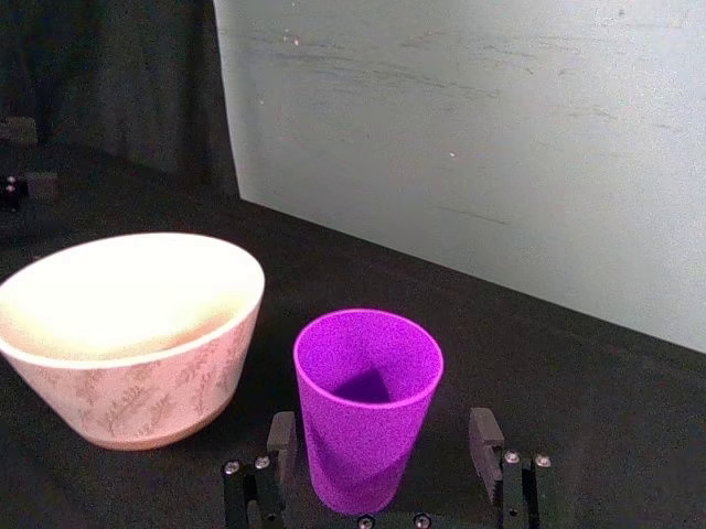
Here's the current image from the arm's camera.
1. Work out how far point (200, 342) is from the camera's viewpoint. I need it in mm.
Depth: 196 millimetres.
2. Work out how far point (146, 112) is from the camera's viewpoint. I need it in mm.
Depth: 840 millimetres.
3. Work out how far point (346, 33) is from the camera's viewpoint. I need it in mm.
Depth: 721 millimetres.
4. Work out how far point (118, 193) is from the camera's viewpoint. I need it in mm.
Depth: 561 millimetres.
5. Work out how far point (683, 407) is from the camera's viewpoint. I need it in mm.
Depth: 297 millimetres.
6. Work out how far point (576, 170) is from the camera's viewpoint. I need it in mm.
Depth: 613 millimetres.
